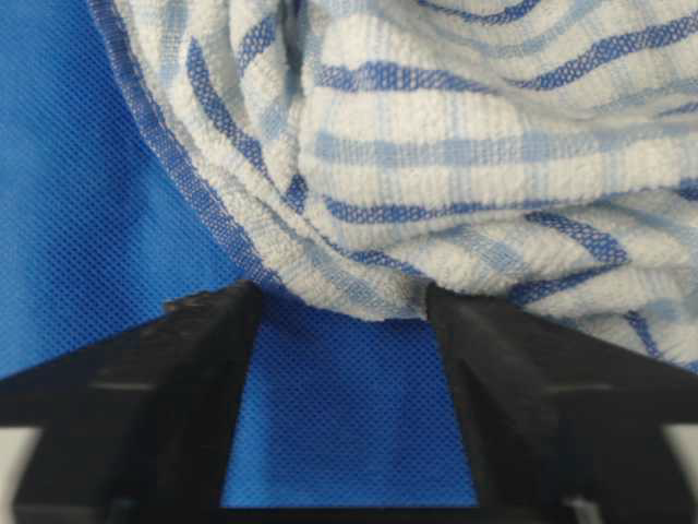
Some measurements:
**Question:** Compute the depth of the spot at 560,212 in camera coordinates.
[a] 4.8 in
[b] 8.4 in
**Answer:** a

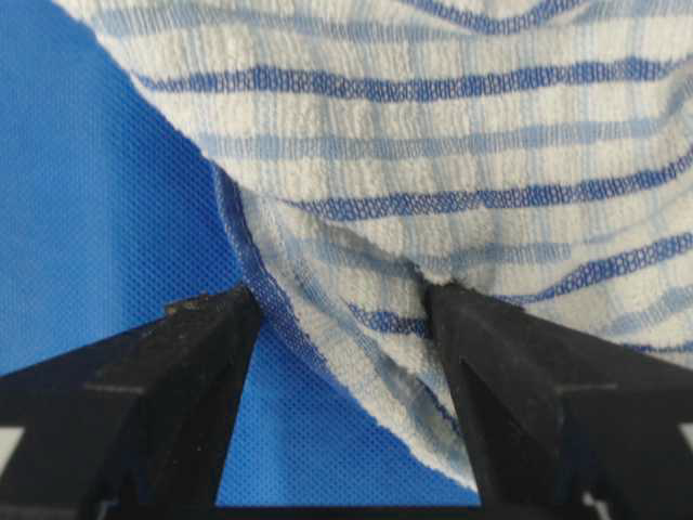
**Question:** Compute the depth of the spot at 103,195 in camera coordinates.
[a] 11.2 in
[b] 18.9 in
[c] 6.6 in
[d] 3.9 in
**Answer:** c

